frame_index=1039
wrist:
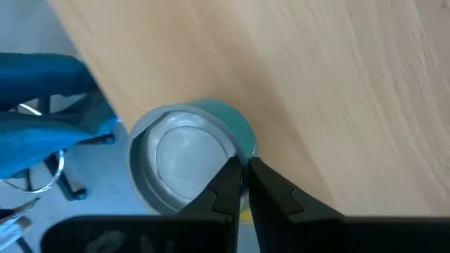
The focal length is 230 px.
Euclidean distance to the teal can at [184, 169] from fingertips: 35 mm.
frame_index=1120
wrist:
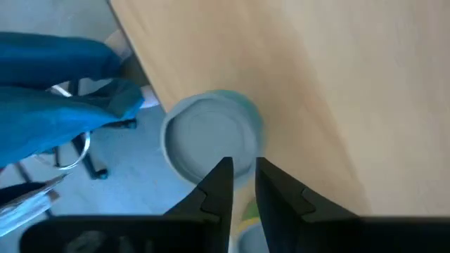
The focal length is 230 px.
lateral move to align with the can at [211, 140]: 19 mm to the left.
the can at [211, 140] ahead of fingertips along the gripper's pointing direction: 29 mm.
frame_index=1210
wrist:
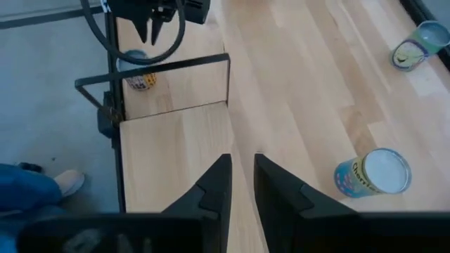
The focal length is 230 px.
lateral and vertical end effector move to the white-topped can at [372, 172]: 206 mm to the right and 127 mm down.
